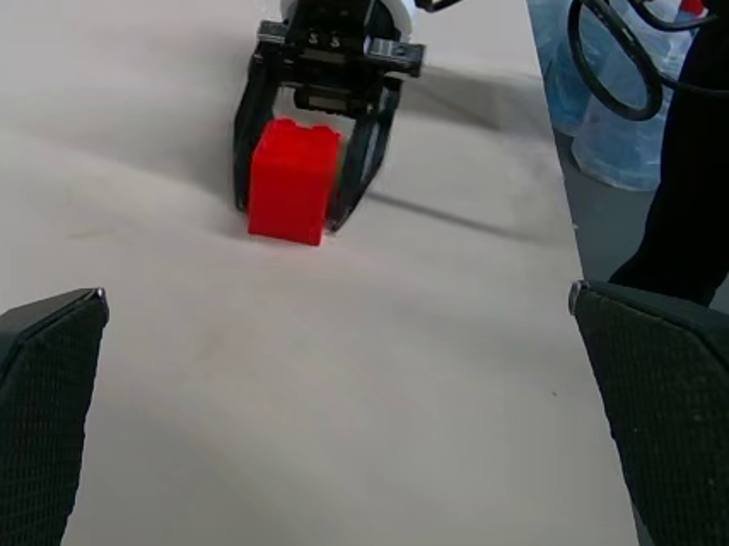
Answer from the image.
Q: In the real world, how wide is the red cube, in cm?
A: about 3.2 cm
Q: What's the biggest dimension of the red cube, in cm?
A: about 4.8 cm
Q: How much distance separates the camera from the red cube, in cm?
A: about 26.2 cm
